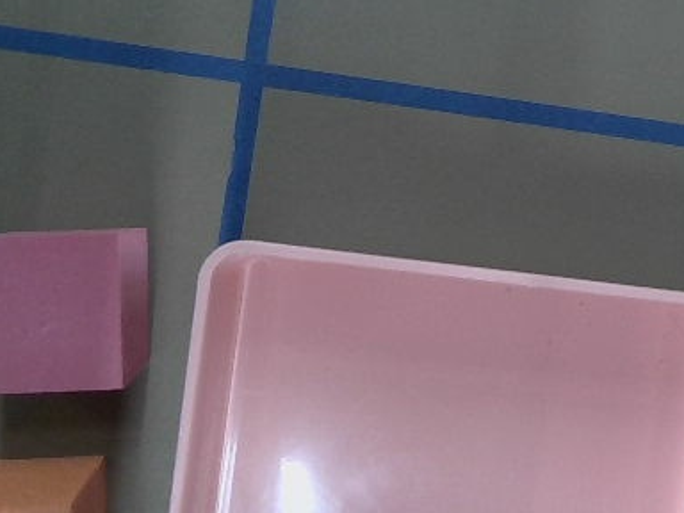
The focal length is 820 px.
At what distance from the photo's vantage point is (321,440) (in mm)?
385

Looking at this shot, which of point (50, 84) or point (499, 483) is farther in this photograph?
point (499, 483)

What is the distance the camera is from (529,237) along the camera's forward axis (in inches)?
15.20

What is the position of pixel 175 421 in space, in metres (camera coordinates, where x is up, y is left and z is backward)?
(-0.076, 0.077, -0.381)

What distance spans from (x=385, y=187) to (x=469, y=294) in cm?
6.3

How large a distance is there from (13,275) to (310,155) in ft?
0.456

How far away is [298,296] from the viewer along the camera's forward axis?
37.9cm

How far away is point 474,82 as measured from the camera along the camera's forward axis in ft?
1.242

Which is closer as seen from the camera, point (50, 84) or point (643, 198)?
point (50, 84)

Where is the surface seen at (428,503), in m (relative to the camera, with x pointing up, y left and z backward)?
(-0.116, -0.041, -0.391)

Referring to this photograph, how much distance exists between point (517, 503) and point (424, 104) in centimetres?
19.3

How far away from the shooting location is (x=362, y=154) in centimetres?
37.8

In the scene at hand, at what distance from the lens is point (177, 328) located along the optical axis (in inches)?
14.86

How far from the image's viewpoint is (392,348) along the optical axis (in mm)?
384

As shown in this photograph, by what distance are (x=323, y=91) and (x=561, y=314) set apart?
152 mm

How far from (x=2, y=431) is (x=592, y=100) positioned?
31.2 cm

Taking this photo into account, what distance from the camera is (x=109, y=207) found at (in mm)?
371

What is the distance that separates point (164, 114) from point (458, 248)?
0.486ft

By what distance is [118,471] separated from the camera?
1.249ft

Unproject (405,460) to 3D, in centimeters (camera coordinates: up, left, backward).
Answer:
(-9.6, -3.0, -38.8)
